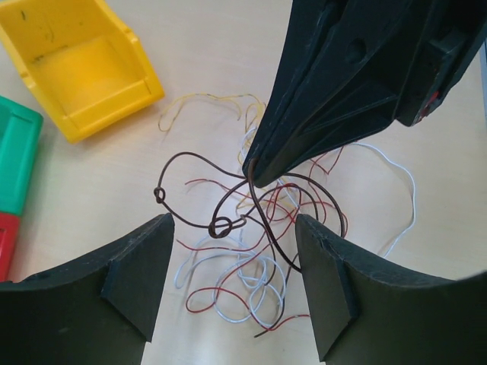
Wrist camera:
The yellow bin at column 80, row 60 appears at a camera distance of forty centimetres.
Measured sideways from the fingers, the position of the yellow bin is twenty-two centimetres left.
